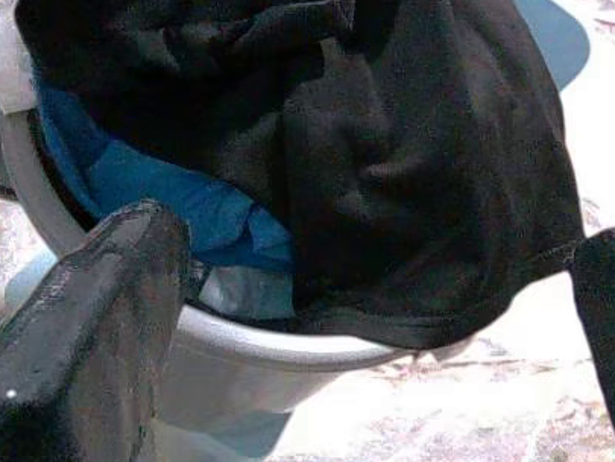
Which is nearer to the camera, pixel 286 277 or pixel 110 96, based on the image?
pixel 110 96

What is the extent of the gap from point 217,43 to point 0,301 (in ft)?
2.326

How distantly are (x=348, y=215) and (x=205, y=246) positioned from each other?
8.8 centimetres

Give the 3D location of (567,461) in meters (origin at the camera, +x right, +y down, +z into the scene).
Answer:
(0.420, 0.372, 0.972)

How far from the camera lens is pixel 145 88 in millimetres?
294

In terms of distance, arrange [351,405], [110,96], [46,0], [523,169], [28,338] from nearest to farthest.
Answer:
[28,338] < [46,0] < [110,96] < [523,169] < [351,405]

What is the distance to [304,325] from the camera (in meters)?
0.333

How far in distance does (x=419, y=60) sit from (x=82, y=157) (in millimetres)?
189

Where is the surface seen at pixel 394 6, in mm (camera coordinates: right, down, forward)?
(42, -107, 293)

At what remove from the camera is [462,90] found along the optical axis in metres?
0.297

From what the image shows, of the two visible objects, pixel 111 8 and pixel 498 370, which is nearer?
pixel 111 8

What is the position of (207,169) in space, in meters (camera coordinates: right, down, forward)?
(-0.049, -0.030, 0.301)

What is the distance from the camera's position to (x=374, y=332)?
32.0 cm

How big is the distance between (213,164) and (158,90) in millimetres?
44

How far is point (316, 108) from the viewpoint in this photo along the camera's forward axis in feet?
0.950

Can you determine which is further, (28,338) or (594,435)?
(594,435)

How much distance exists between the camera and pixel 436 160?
30.0cm

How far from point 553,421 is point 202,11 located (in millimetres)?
954

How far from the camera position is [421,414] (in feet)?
3.097

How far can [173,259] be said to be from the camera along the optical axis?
96 millimetres

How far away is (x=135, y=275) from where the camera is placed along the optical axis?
77 millimetres

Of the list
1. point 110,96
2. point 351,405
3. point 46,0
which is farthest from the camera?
point 351,405

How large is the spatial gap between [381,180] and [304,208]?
1.61 inches
